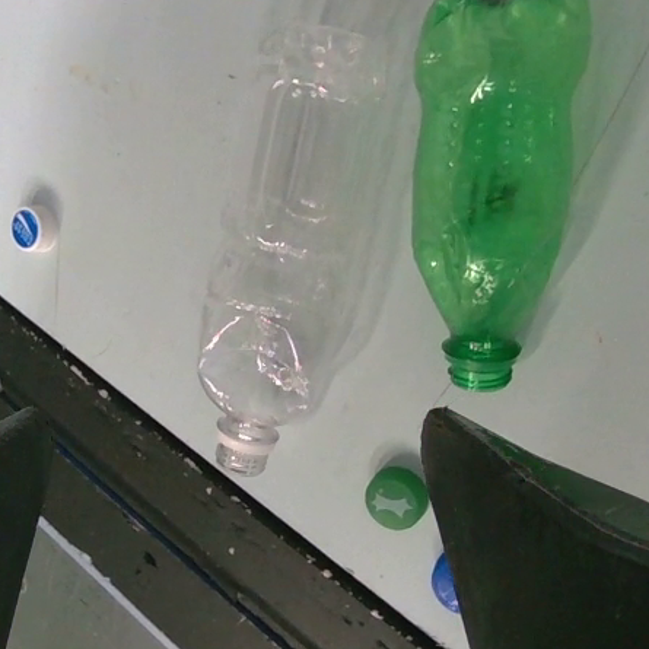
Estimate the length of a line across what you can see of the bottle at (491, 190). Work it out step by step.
True span ~ 5.8 cm
Edge pixels: (415, 189), (571, 192)
Span in pixels = sqrt((571 - 415)**2 + (192 - 189)**2) = 156 px
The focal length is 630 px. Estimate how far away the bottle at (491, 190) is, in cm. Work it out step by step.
Distance from the camera = focal length * true span / span in pixels = 630 * 5.8 / 156 = 23.4 cm
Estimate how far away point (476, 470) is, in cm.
11.3
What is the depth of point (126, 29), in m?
0.36
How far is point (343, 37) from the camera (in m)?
0.30
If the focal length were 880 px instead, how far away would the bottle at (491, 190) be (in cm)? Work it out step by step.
Distance from the camera = focal length * true span / span in pixels = 880 * 5.8 / 156 = 32.7 cm
